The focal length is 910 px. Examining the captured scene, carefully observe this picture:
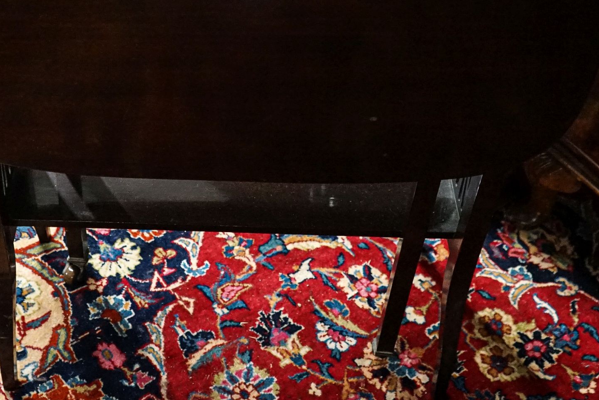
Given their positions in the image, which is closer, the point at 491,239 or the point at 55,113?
the point at 55,113

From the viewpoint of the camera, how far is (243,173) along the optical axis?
1.15 meters

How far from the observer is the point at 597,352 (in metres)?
1.68

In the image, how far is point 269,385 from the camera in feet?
5.13

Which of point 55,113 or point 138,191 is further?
point 138,191

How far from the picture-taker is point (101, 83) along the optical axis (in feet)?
3.40

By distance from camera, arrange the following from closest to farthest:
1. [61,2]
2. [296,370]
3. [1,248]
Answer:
[61,2], [1,248], [296,370]

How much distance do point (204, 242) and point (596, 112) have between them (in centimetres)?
75

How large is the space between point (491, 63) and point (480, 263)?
31.6 inches

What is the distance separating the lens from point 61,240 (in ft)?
5.73

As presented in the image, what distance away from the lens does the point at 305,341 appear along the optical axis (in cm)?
163

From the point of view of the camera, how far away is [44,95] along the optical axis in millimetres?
1046

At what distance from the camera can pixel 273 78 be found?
1045mm

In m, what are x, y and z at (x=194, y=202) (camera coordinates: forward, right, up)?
(1.37, -0.16, 0.00)

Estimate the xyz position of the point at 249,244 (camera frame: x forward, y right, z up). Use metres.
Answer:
(1.78, -0.10, -0.09)

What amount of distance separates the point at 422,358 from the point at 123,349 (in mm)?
524

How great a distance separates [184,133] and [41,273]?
0.73 metres

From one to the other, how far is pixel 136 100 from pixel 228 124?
0.11 m

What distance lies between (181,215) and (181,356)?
1.14 feet

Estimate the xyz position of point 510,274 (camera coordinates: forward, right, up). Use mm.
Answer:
(1783, 401, -141)

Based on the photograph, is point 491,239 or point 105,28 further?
point 491,239

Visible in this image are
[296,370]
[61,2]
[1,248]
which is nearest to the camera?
[61,2]

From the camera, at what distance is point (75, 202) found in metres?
1.35
